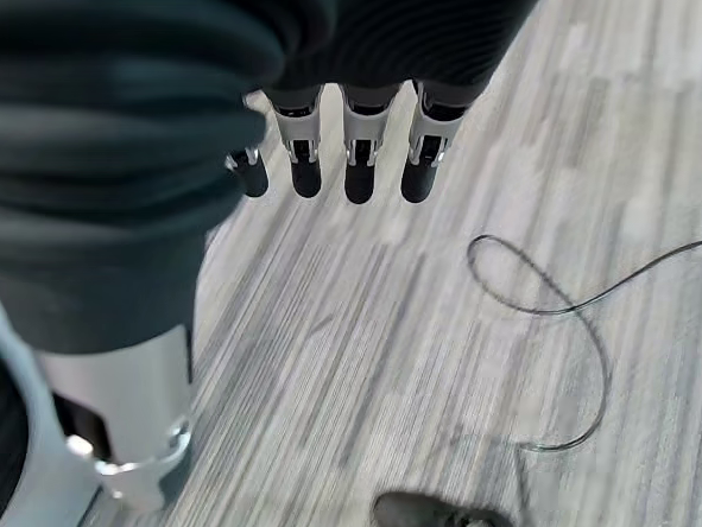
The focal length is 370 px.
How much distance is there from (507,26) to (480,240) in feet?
2.157

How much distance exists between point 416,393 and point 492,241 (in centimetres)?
30.8

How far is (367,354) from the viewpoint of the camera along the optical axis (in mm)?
633

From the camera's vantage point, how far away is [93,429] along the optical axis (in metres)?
0.059

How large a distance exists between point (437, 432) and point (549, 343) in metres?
0.234

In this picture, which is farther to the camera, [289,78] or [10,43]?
[289,78]

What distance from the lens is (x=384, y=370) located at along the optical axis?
621mm

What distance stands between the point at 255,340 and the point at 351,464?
261 mm

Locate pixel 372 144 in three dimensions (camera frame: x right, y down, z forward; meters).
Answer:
(0.009, -0.053, 0.169)

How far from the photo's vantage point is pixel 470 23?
73mm

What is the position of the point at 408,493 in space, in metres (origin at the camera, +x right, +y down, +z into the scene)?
(0.085, 0.346, 0.550)

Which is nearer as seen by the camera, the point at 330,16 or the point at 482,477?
the point at 330,16

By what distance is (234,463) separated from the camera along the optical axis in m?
0.578

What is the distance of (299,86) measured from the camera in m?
0.090

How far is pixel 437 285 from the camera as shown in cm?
67.2

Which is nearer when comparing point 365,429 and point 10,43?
point 10,43

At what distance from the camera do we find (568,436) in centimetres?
56.8

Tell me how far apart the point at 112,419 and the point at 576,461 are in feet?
2.213

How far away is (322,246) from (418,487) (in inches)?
17.15

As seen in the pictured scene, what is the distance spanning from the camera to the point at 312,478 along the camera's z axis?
56.4 centimetres

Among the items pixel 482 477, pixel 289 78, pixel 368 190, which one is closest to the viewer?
pixel 289 78

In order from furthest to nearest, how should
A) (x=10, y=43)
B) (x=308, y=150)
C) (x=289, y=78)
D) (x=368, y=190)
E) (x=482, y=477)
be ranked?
(x=482, y=477)
(x=368, y=190)
(x=308, y=150)
(x=289, y=78)
(x=10, y=43)

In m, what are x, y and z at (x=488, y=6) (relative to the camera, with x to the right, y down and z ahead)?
(0.024, -0.045, 0.068)
